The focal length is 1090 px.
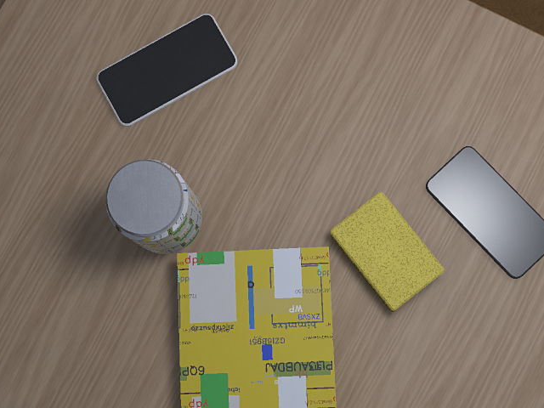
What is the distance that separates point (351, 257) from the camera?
120.2cm

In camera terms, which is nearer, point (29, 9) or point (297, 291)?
point (297, 291)

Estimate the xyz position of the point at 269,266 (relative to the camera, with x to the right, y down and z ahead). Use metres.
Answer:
(-0.003, 0.069, 1.197)

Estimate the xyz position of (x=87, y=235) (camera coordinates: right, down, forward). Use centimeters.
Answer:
(-21.1, 3.6, 124.7)

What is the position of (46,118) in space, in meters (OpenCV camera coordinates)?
(-0.263, -0.100, 1.270)

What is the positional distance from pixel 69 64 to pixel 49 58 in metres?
0.025

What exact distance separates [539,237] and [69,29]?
0.596 metres

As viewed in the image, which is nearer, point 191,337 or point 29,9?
point 191,337

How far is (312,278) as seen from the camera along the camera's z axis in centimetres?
119.3

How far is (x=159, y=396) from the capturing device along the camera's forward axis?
1.216 m

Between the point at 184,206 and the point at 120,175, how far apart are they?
0.072 m

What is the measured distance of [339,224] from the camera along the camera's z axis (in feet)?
3.961

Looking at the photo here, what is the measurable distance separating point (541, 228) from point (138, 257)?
0.456 meters

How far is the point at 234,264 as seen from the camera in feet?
3.934

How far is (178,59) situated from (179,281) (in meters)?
0.263

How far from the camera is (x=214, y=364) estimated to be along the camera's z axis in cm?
118.4

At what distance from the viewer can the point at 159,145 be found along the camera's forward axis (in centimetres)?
125.9

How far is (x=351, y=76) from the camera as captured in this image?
1260 mm

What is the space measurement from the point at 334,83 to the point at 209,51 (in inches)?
5.91

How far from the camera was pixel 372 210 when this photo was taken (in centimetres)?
120.8
